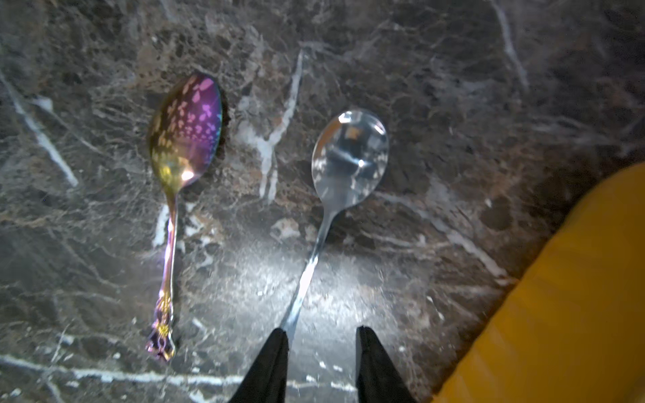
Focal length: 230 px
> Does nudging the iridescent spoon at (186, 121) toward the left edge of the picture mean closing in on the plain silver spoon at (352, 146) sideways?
No.
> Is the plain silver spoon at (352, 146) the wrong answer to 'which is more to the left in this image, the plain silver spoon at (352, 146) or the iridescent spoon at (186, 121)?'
Yes.
